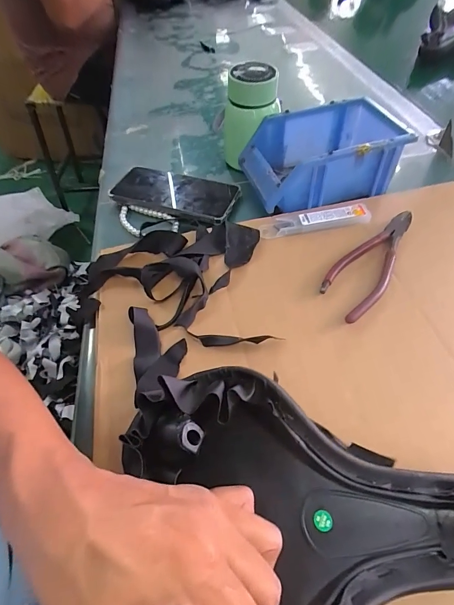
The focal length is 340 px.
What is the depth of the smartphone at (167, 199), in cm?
44.9
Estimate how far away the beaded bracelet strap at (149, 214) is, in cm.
42.4
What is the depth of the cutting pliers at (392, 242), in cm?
34.7
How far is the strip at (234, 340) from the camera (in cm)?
30.1
